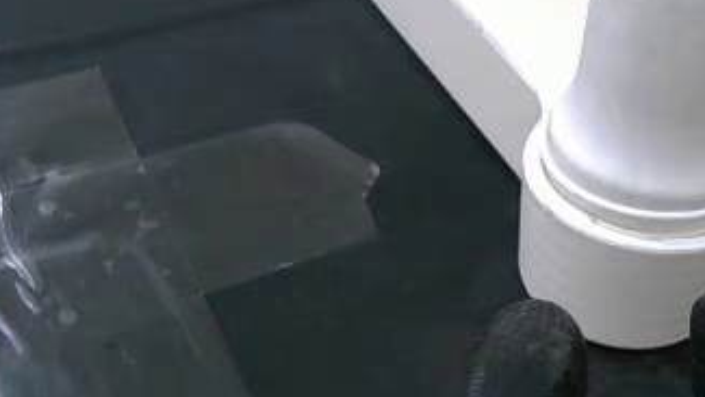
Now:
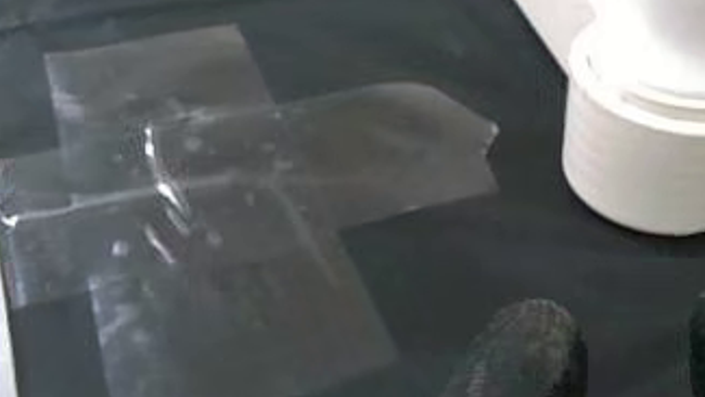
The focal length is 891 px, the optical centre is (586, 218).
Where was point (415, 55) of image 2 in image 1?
[292, 92]
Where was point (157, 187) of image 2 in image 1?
[5, 261]
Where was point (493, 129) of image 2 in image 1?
[375, 169]
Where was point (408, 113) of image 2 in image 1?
[284, 158]
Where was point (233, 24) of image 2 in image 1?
[94, 69]
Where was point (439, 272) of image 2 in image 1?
[314, 334]
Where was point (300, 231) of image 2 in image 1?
[164, 299]
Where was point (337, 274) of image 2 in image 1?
[203, 345]
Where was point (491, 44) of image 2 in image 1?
[373, 75]
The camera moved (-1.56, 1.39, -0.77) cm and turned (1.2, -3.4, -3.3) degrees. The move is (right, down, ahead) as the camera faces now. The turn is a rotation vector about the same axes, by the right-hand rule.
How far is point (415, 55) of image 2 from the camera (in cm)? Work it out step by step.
Same point in image 1: (292, 92)
Lens distortion: small
Corrected for the turn = (292, 92) rotated by (-1.2, 3.4, 3.3) degrees = (357, 98)
Parallax in x = 357 - 415 = -58 px
Pixels from centre = 357 - 586 = -229 px
Depth = (focal length * move right - pixels from centre * move ahead) / parallax = (891 * (-1.56) - (-229) * (-0.77)) / (-58) = (-1389.96 - 176.33) / (-58) = -1566.29 / (-58) = 27.0 cm
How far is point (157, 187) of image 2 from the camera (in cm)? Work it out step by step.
Same point in image 1: (5, 261)
Lens distortion: too large to triangulate
Depth: about 20.9 cm
